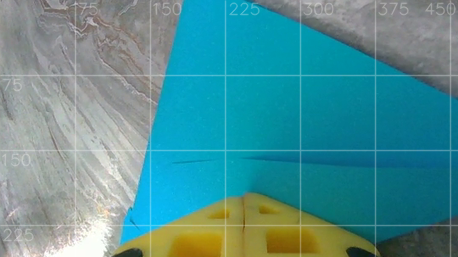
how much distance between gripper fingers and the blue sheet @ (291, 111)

I'd put it at 1.3 in.

